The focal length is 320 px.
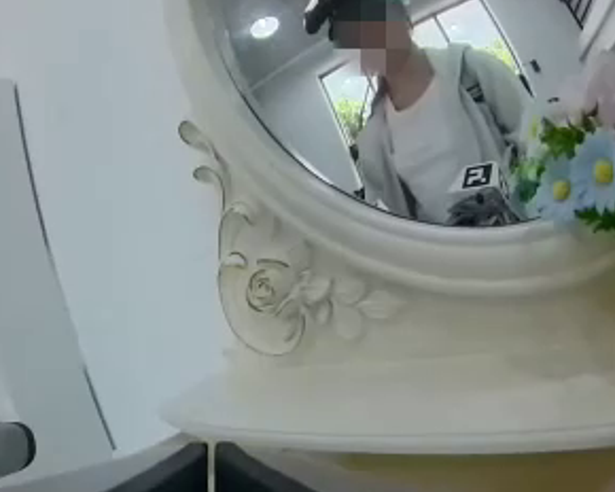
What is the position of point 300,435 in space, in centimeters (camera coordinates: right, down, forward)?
(0.0, 13.5, 20.8)

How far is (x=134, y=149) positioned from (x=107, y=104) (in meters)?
0.132

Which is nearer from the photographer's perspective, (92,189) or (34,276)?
(92,189)

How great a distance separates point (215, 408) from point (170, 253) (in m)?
0.274

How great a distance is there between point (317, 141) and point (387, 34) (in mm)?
120

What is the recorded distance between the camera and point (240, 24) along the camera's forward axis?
345 mm

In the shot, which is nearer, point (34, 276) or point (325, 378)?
point (325, 378)

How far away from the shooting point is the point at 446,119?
271 mm

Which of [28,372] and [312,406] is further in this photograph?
[28,372]

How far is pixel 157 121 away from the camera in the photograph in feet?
1.420

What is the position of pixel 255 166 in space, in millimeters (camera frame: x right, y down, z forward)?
(-51, -82, 325)

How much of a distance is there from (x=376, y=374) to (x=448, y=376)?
0.214ft

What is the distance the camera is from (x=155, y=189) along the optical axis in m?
0.466

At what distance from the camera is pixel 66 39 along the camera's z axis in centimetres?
55.5

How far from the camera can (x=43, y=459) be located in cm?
56.4

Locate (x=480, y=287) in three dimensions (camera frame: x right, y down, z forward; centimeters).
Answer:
(13.6, 2.9, 25.0)

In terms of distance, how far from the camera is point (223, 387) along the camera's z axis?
0.343 m

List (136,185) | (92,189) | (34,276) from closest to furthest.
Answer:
1. (136,185)
2. (92,189)
3. (34,276)

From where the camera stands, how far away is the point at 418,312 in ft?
0.938

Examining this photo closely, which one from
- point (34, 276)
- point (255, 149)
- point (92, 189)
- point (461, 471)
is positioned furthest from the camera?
point (34, 276)

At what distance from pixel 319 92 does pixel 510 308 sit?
0.257 m

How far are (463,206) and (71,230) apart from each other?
825 millimetres

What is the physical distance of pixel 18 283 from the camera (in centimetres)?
66.6
